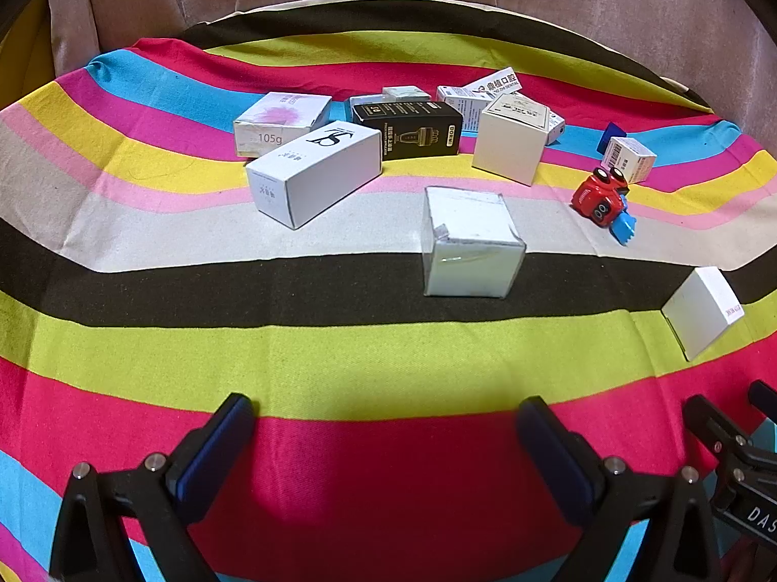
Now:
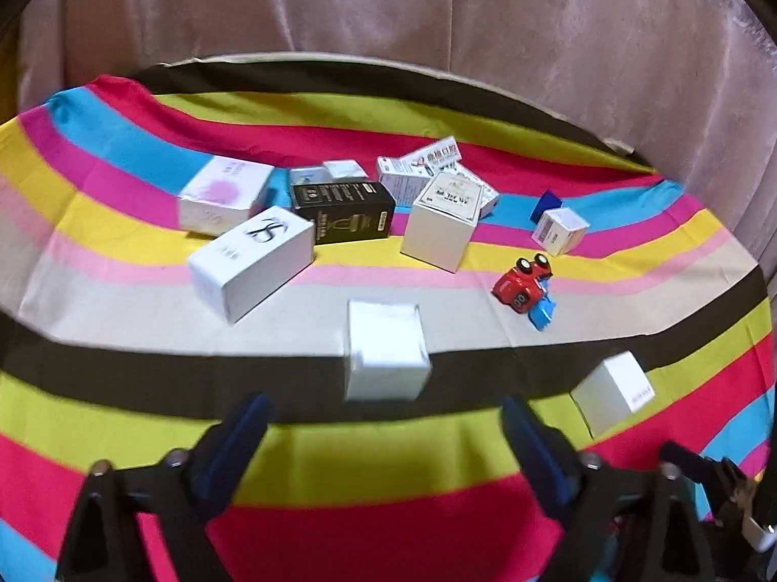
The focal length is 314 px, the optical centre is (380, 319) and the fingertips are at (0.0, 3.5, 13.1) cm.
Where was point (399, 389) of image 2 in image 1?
[486, 283]
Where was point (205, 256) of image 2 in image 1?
[266, 160]
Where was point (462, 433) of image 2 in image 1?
[559, 338]
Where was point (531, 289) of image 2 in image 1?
[611, 198]
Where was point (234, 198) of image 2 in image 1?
[293, 120]
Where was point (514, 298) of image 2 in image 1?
[594, 208]
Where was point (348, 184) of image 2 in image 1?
[411, 102]
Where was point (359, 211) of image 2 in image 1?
[426, 123]
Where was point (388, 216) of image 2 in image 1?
[456, 131]
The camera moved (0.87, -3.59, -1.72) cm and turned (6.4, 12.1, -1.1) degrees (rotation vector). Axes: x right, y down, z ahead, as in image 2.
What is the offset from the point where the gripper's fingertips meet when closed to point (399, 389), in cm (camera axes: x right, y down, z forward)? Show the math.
Same point in image 1: (486, 283)
Lens distortion: small
Without the rotation = (486, 283) rotated by (-6.4, -12.1, 1.1) degrees = (416, 321)
Disparity in y = 321 − 389 = -68 px
Pixels from centre = 321 − 319 = 2 px
Depth = (focal length × move down − pixels from centre × move ahead) / disparity = (314 × (-3.59) − 2 × (-1.72)) / (-68) = (-1127.26 − (-3.44)) / (-68) = -1123.82 / (-68) = 16.5 cm
Right of the camera = (x − centre x) × depth / focal length = (399 − 380) × 16.5 / 314 = 1.0 cm
Down from the camera = (y − centre y) × depth / focal length = (389 − 319) × 16.5 / 314 = 3.7 cm
Offset = (right, down, depth) − fingertips = (1.0, 3.7, 16.5) − (0.0, 3.5, 13.1) = (1.0, 0.2, 3.4) cm
Would the fingertips close on that exact spot? no
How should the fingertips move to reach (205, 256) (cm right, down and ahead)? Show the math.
Same point in image 1: (266, 160)
Lens distortion: too large to triangulate
Estimated depth ≈ 16.5 cm
Right of the camera ≈ -10.5 cm
Down from the camera ≈ -3.8 cm
Offset = (right, down, depth) − fingertips = (-10.5, -3.8, 16.5) − (0.0, 3.5, 13.1) = (-10.5, -7.3, 3.4) cm
Would the fingertips close on that exact spot? no
